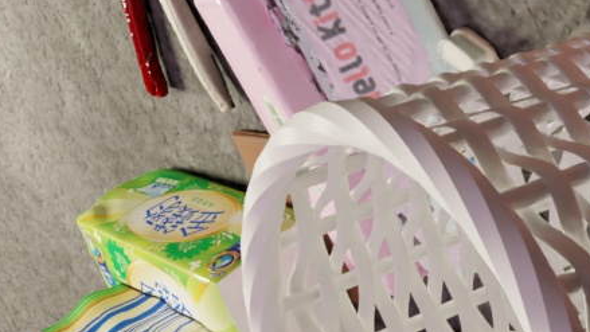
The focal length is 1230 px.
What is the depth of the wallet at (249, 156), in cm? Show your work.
Endpoints: (254, 129), (354, 304)
Physical span ≈ 12.7 cm
Span in the image = √((354 − 254)² + (304 − 129)²) = 202 px
Distance from the camera = focal length × physical span / span in the image = 1230 × 12.7 / 202 = 77.3 cm
